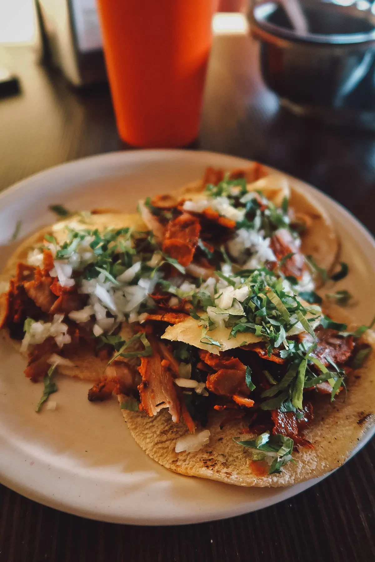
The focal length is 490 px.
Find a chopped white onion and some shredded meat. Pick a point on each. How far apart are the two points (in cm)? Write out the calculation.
Chopped white onion: pixel (192, 441), depth ≈ 22.3 cm
Shredded meat: pixel (157, 387), depth ≈ 23.1 cm
Gap across the image ≈ 2.8 cm
Depth gap = 23.1 − 22.3 = 0.8 cm
Straight-line distance = √(gap across the image² + depth gap²) = √(2.8² + 0.8²) = 2.9 cm
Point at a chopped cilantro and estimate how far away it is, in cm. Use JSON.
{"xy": [270, 449], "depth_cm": 21.0}
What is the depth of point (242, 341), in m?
0.220
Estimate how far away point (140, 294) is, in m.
0.258
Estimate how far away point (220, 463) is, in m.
0.213
